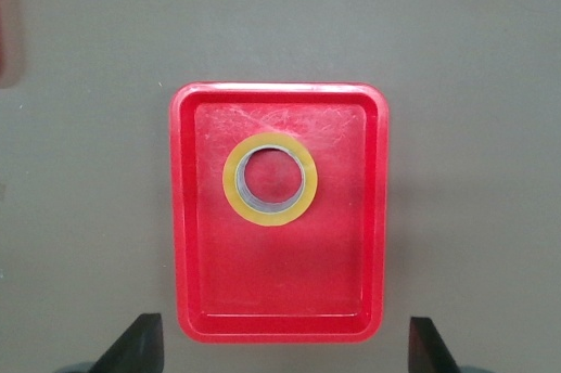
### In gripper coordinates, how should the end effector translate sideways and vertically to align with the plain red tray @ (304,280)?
0.3cm left / 12.9cm down

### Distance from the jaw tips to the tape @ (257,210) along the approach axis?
33.5cm

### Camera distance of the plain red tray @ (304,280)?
56.5cm

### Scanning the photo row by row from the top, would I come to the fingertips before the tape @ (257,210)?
no

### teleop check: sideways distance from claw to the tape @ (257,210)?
5.7cm left

